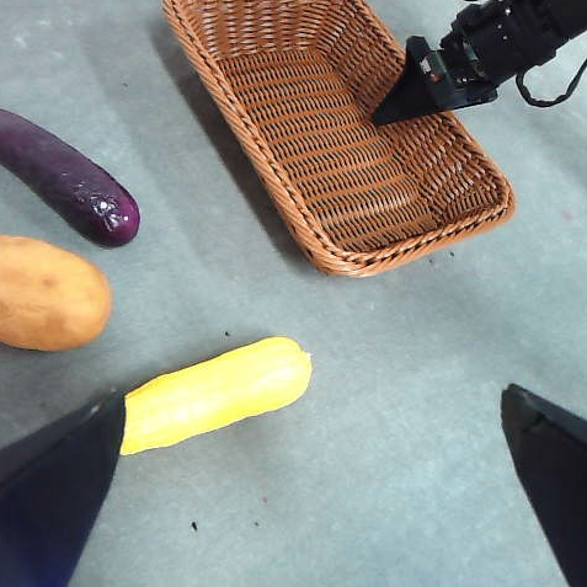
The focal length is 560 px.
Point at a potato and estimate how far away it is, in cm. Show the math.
Location: (23, 292)
Edges: (8, 344), (37, 240)
Size in the image = √((37 − 8)² + (344 − 240)²) = 108 px
Physical size ≈ 6.0 cm
Distance = focal length × physical size / size in the image = 560 × 6.0 / 108 = 31.1 cm
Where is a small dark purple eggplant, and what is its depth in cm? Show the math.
Location: (69, 181)
Edges: (25, 181), (60, 140)
Size in the image = √((60 − 25)² + (181 − 140)²) = 54 px
Physical size ≈ 3.6 cm
Distance = focal length × physical size / size in the image = 560 × 3.6 / 54 = 37.3 cm
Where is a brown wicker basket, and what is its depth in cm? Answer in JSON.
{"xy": [297, 70], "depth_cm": 53.9}
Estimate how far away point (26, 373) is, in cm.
33.3
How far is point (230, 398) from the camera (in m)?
0.32
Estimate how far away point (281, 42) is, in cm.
54.3
